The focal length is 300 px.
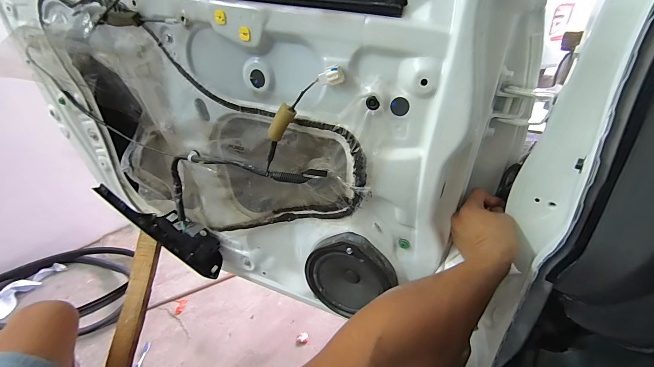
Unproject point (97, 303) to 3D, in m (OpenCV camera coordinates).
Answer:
(-0.893, 0.468, 1.150)

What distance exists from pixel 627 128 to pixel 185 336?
1223mm

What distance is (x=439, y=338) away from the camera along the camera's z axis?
256 millimetres

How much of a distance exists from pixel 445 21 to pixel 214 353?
111.5 cm

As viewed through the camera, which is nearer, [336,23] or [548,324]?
[336,23]

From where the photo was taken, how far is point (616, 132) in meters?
0.283

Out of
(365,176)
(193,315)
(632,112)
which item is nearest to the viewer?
(632,112)

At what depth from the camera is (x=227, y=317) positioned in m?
1.089

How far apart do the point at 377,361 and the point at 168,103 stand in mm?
577

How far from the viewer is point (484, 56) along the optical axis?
346 millimetres

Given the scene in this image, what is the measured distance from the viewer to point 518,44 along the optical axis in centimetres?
35.6

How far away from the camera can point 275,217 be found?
0.614 meters

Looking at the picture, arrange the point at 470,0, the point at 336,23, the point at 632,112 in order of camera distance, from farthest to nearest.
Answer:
1. the point at 336,23
2. the point at 470,0
3. the point at 632,112

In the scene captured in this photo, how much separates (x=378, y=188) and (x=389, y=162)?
46 millimetres

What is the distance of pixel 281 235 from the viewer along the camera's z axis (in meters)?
0.649

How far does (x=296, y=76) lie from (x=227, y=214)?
35.4 centimetres

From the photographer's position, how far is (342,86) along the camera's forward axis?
40.8cm

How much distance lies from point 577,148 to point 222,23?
0.492m

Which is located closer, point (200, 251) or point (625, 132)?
point (625, 132)

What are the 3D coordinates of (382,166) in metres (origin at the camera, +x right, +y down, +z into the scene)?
(0.079, -0.024, 0.420)

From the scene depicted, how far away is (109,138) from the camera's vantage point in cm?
71.8

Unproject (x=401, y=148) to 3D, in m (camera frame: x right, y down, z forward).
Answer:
(0.102, -0.048, 0.406)

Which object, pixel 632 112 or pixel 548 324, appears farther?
pixel 548 324
